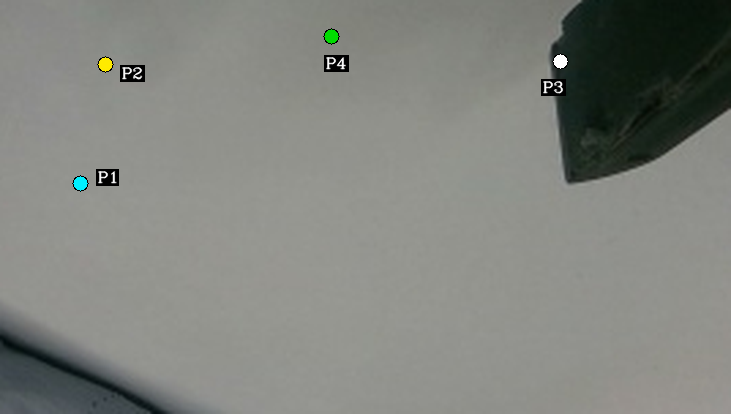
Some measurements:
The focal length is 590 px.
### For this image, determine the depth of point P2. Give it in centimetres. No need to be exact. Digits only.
16

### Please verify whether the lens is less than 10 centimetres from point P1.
No

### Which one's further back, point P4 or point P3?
point P4

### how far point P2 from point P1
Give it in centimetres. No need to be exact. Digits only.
5

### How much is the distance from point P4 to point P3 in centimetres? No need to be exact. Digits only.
8

